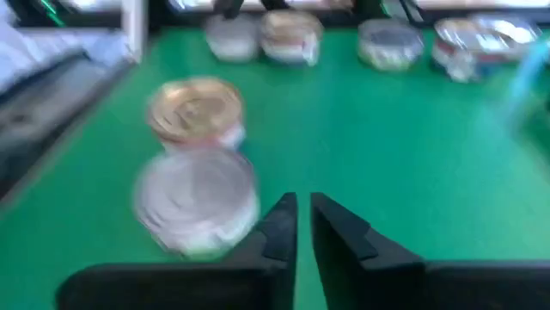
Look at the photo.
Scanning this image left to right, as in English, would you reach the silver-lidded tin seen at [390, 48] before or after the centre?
after
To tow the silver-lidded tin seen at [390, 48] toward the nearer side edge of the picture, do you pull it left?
no
